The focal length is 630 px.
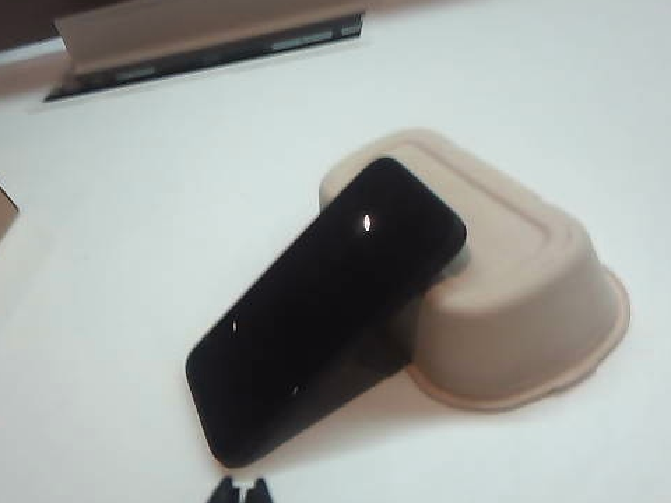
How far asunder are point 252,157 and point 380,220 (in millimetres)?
225

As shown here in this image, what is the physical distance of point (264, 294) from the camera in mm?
334

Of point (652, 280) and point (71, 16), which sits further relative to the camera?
point (71, 16)

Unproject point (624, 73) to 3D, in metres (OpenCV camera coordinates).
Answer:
(0.198, -0.122, 0.450)

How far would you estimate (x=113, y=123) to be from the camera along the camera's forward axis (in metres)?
0.62

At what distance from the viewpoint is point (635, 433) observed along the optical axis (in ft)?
0.88

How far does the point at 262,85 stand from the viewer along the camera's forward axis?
0.59 m

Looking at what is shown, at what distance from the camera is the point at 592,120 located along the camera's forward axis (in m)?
0.42

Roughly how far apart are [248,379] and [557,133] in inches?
10.18

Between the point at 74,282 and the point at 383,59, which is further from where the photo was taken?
the point at 383,59

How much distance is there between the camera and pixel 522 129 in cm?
43.7

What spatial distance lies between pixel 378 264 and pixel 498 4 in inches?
14.78

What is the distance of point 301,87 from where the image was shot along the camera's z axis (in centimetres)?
56.8

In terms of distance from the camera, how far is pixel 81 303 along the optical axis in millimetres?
431

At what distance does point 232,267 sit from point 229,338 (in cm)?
8.7

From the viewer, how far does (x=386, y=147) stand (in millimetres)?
377

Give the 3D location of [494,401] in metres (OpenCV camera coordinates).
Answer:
(0.072, 0.069, 0.295)

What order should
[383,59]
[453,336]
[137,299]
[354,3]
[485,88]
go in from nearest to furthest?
[453,336] < [137,299] < [485,88] < [383,59] < [354,3]

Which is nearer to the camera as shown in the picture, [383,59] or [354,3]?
[383,59]

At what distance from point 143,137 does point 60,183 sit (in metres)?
0.09

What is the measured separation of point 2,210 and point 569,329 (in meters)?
0.46

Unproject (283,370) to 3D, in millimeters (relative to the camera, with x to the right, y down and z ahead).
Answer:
(-25, 57, 301)

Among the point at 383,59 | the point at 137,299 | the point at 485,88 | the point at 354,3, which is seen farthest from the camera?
the point at 354,3
